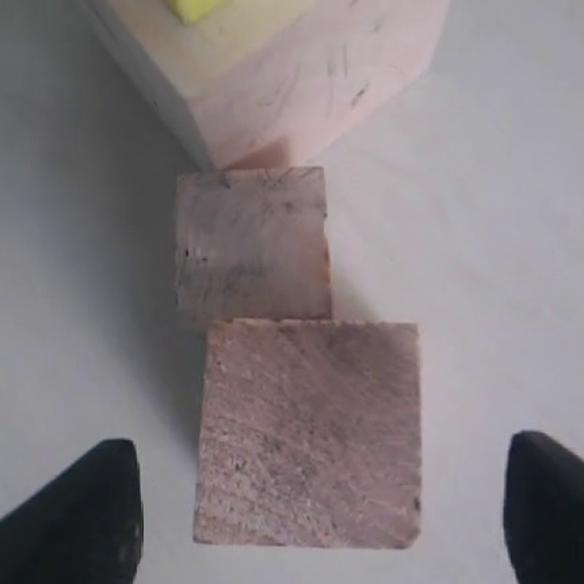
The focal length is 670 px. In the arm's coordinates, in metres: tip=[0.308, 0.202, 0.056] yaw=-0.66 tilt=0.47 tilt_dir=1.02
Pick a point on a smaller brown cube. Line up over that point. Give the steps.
Smaller brown cube: pixel (252, 244)
Going straight down, the gripper lands at: (326, 468)
Offset right in the image: about -0.019 m
Offset up in the image: about 0.051 m
Image right, in the arm's axes = (cos(yaw), sin(yaw)) = (cos(-0.66), sin(-0.66)) = (0.790, -0.613)
Image up, in the arm's axes = (-sin(yaw), cos(yaw)) = (0.613, 0.790)
Move = offset right * image right + offset up * image up = -0.019 * (0.790, -0.613) + 0.051 * (0.613, 0.790) = (0.016, 0.052) m
Goal = tip + move = (0.308, 0.202) + (0.016, 0.052) = (0.324, 0.254) m
Length of the move = sqrt(0.016^2 + 0.052^2) = 0.054 m
Already lined up (within 0.02 m)? 0.054 >= 0.02, so no
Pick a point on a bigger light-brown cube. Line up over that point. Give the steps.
Bigger light-brown cube: pixel (310, 434)
Going straight down, the gripper lands at: (326, 468)
Offset right in the image: about -0.004 m
Offset up in the image: about 0.006 m
Image right, in the arm's axes = (cos(yaw), sin(yaw)) = (cos(-0.66), sin(-0.66)) = (0.790, -0.613)
Image up, in the arm's axes = (-sin(yaw), cos(yaw)) = (0.613, 0.790)
Move = offset right * image right + offset up * image up = -0.004 * (0.790, -0.613) + 0.006 * (0.613, 0.790) = (0.001, 0.007) m
Goal = tip + move = (0.308, 0.202) + (0.001, 0.007) = (0.309, 0.209) m
Length of the move = sqrt(0.001^2 + 0.007^2) = 0.007 m
Already lined up (within 0.02 m)? 0.007 < 0.02, so yes
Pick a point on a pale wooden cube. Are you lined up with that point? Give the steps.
Pale wooden cube: pixel (305, 69)
Going straight down, the gripper lands at: (326, 468)
Offset right in the image: about -0.006 m
Offset up in the image: about 0.090 m
Image right, in the arm's axes = (cos(yaw), sin(yaw)) = (cos(-0.66), sin(-0.66)) = (0.790, -0.613)
Image up, in the arm's axes = (-sin(yaw), cos(yaw)) = (0.613, 0.790)
Move = offset right * image right + offset up * image up = -0.006 * (0.790, -0.613) + 0.090 * (0.613, 0.790) = (0.050, 0.075) m
Goal = tip + move = (0.308, 0.202) + (0.050, 0.075) = (0.358, 0.277) m
Length of the move = sqrt(0.050^2 + 0.075^2) = 0.090 m
Lined up (within 0.02 m)? 0.090 >= 0.02, so no
